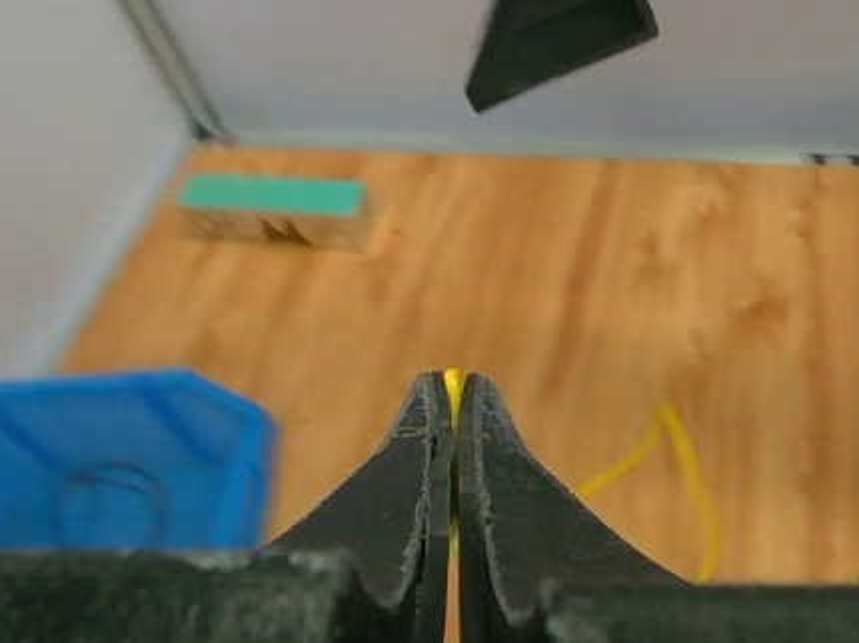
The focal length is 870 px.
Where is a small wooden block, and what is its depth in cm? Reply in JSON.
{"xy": [238, 206], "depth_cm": 78.7}
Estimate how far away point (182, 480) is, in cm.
66.5
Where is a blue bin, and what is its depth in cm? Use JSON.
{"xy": [102, 460], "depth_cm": 68.0}
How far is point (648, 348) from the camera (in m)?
0.65
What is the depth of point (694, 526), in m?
0.56
